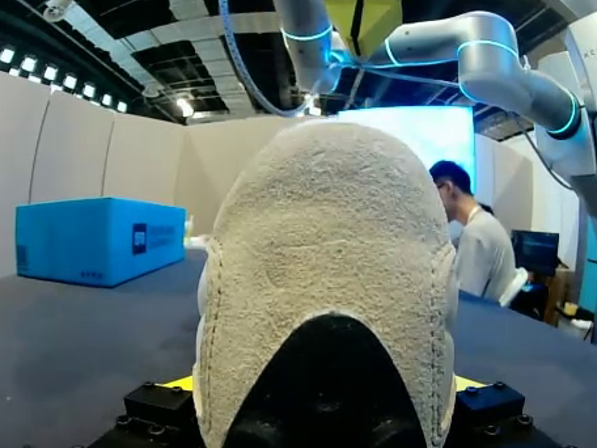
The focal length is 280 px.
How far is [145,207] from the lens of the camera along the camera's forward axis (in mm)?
485

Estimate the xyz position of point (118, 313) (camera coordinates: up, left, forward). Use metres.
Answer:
(-0.092, 0.210, 0.257)

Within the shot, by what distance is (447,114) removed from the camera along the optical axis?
166.7cm

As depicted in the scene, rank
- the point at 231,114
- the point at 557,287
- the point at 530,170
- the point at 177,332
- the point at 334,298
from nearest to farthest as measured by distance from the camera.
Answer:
the point at 334,298 < the point at 177,332 < the point at 557,287 < the point at 530,170 < the point at 231,114

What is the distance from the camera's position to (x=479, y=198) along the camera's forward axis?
202.2cm

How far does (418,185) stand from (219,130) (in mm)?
2720

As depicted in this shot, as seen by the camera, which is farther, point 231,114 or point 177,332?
point 231,114

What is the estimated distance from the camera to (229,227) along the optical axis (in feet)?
0.23

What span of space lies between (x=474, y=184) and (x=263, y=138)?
1.77 metres

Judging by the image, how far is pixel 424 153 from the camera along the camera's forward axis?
5.740 ft

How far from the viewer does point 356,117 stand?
2036 mm

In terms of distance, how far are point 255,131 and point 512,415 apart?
2596 mm

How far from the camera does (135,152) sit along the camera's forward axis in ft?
7.30

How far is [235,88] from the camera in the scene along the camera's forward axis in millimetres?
4854

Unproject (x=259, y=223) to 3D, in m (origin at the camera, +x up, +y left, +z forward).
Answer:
(0.000, 0.010, 0.069)

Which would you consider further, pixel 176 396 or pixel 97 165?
pixel 97 165

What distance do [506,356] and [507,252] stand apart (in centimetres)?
90.2

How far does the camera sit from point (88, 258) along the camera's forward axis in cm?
35.0

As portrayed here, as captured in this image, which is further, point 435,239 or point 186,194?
point 186,194

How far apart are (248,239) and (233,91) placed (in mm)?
5664

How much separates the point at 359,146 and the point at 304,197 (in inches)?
0.79

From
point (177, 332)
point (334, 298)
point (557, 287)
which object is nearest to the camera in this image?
point (334, 298)

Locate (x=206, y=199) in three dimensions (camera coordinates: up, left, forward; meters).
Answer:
(0.245, 0.870, 2.515)
